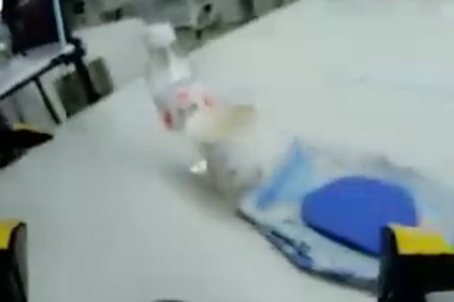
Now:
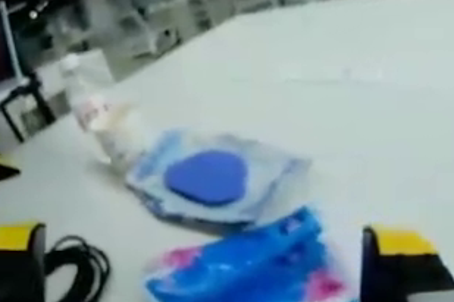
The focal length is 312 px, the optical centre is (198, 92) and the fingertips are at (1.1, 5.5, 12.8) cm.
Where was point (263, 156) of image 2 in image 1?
[436, 194]
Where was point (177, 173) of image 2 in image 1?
[321, 208]
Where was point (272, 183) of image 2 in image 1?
out of view
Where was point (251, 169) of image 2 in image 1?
[424, 210]
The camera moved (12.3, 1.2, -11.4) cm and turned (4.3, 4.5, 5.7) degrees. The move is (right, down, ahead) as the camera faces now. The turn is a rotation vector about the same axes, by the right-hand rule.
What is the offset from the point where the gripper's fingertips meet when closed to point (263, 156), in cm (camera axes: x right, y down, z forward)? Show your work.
Match in image 1: (436, 194)
Lens distortion: too large to triangulate
Depth by eye ≈ 32.7 cm
Right of the camera ≈ 7.0 cm
Down from the camera ≈ 6.9 cm
Offset = (right, down, depth) - fingertips = (7.0, 6.9, 32.7) - (1.1, 5.5, 12.8) = (5.9, 1.4, 19.9) cm
Would the fingertips close on that exact spot? no
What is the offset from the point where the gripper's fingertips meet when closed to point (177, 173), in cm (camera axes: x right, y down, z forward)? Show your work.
Match in image 1: (321, 208)
Lens distortion: too large to triangulate
Depth by eye ≈ 35.4 cm
Right of the camera ≈ -2.5 cm
Down from the camera ≈ 9.5 cm
Offset = (right, down, depth) - fingertips = (-2.5, 9.5, 35.4) - (1.1, 5.5, 12.8) = (-3.6, 4.0, 22.6) cm
Would the fingertips close on that exact spot? no
